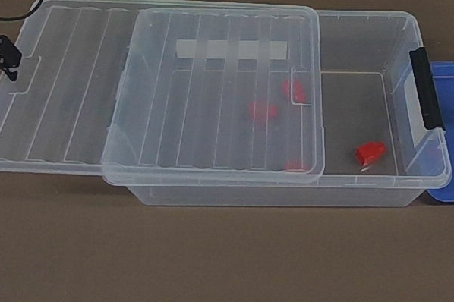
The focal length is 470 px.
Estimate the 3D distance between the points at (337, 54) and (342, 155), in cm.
27.5
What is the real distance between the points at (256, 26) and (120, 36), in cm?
27.2
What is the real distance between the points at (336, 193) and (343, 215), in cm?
4.5
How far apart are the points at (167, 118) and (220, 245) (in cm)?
25.7
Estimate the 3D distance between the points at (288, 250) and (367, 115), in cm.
34.2
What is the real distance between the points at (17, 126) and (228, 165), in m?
0.369
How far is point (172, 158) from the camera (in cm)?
76.4
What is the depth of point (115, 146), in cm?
77.7
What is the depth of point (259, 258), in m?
0.850
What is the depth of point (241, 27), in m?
0.936
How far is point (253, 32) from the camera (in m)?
0.927
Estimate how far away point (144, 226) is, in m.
0.880
